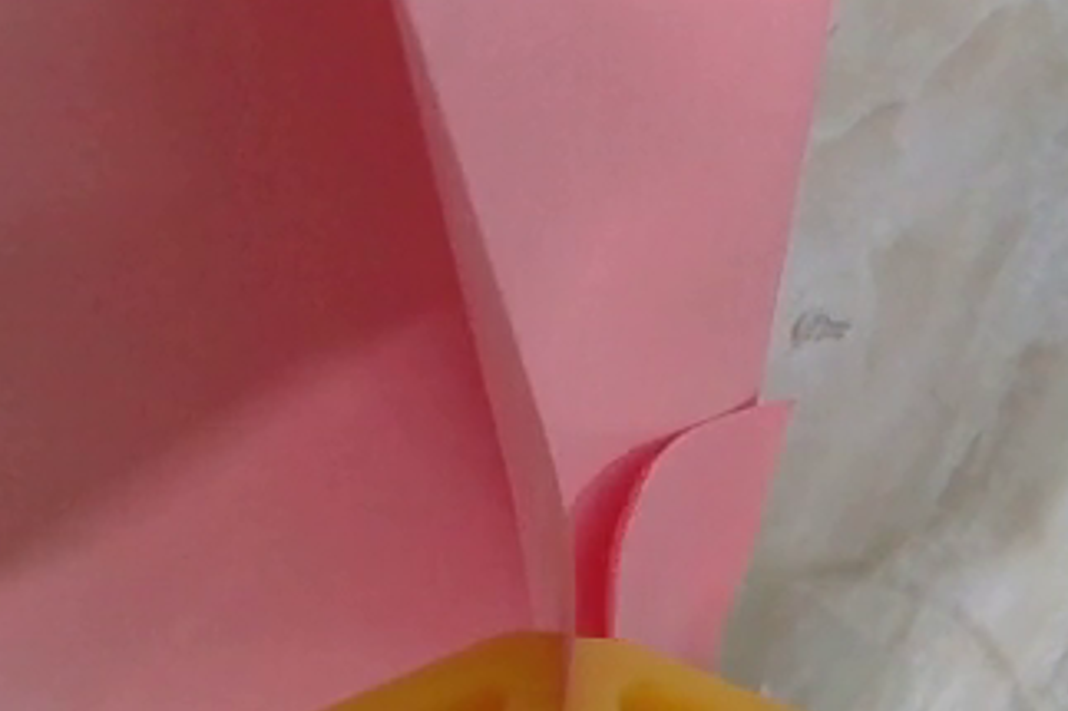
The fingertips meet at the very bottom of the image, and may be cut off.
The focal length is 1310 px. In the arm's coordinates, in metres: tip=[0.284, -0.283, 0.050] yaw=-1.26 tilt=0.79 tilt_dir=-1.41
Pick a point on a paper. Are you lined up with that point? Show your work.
Paper: at (352, 216)
Spot straight below the gripper: (308, 482)
Error right in the picture ≈ 0.008 m
Error up in the picture ≈ 0.024 m
Picture right, in the arm's axes = (cos(yaw), sin(yaw)) = (cos(-1.26), sin(-1.26)) = (0.306, -0.952)
Picture up, in the arm's axes = (-sin(yaw), cos(yaw)) = (0.952, 0.306)
Move = error right × picture right + error up × picture up = 0.008 × (0.306, -0.952) + 0.024 × (0.952, 0.306) = (0.025, 0.000) m
Target = tip + move = (0.284, -0.283) + (0.025, 0.000) = (0.309, -0.283) m
Distance to move = √(0.025² + 0.000²) = 0.025 m
Lined up (within 0.02 m)? 0.025 ≥ 0.02, so no
